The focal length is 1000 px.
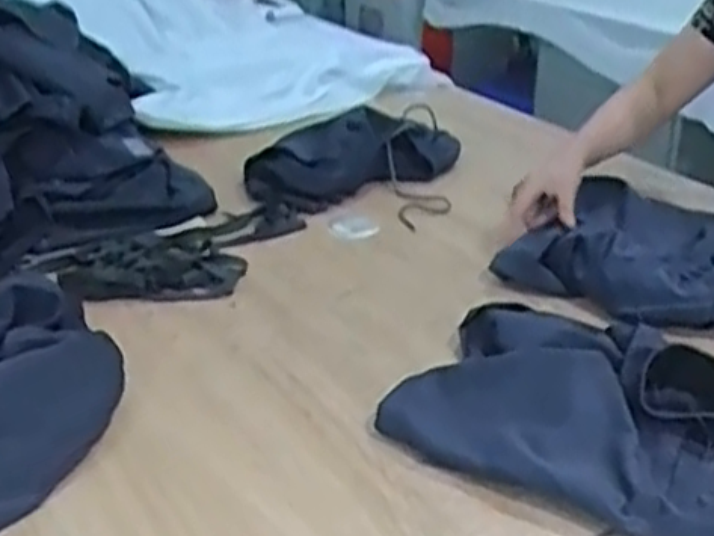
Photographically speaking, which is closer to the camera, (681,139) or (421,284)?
(421,284)

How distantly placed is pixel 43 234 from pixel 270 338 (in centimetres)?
35.2

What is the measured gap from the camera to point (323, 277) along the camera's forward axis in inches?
44.08

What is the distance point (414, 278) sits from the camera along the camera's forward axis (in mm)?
1124

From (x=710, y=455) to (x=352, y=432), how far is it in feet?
0.98

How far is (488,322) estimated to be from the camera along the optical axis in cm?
98.5

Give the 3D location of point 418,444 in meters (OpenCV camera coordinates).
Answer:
(0.052, 0.148, 0.840)

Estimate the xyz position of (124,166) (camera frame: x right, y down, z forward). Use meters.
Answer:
(-0.283, -0.123, 1.222)

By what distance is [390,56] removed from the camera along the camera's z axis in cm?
169.8

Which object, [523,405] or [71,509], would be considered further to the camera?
[523,405]

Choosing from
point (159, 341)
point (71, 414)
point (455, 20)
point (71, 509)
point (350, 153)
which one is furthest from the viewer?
point (455, 20)

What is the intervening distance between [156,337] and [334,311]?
192 millimetres

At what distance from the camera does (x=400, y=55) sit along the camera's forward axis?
5.563 feet

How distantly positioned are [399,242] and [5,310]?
458mm

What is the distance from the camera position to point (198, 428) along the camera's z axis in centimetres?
83.8

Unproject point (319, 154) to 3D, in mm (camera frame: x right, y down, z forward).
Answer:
(-50, -149, 1316)

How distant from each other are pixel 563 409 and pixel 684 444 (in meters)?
0.10

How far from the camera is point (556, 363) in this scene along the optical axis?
35.17 inches

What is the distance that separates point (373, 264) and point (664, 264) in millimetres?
323

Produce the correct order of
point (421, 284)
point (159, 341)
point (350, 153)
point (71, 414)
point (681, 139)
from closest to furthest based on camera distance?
point (71, 414), point (159, 341), point (421, 284), point (350, 153), point (681, 139)

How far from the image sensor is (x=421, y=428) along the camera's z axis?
2.802ft

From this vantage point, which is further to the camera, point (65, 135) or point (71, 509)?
point (65, 135)

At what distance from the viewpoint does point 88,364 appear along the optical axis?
0.90 m
